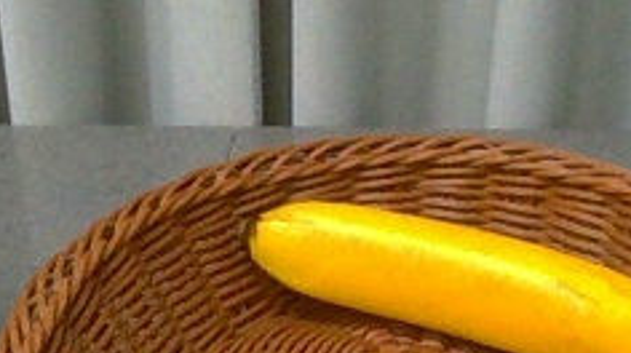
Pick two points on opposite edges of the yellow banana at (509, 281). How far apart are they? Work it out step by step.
Physical size ≈ 3.9 cm
Edge pixels: (488, 343), (524, 242)
Size in pixels = √((524 − 488)² + (343 − 242)²) = 107 px
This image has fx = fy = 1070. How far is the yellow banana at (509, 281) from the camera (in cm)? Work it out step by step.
Depth = focal length × physical size / size in pixels = 1070 × 3.9 / 107 = 39.0 cm
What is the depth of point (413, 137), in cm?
44.4
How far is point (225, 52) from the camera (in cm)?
64.4
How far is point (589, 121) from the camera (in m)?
0.696
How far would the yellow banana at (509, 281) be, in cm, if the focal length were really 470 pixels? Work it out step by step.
Depth = focal length × physical size / size in pixels = 470 × 3.9 / 107 = 17.1 cm
